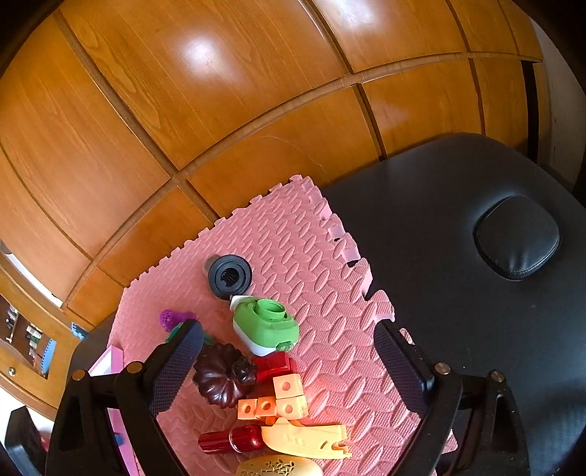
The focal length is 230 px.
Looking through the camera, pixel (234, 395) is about 17 cm away.
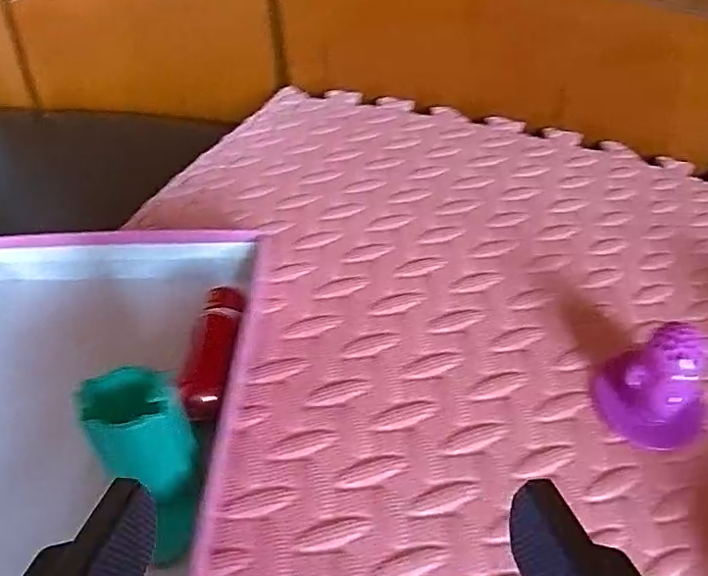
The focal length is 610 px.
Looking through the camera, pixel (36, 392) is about 26 cm away.
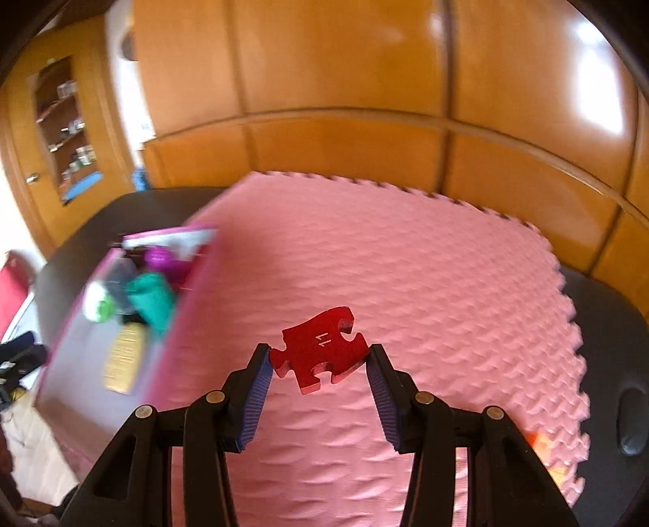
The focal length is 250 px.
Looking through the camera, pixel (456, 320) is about 21 cm away.
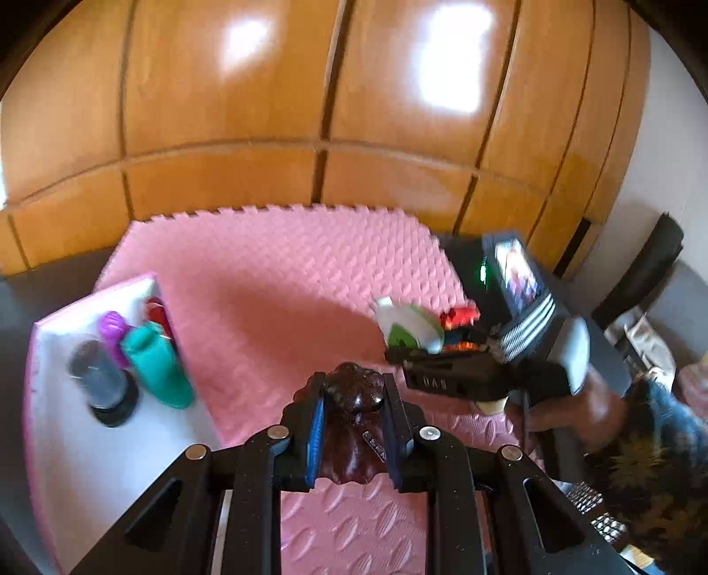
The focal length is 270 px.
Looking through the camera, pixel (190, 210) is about 43 cm away.
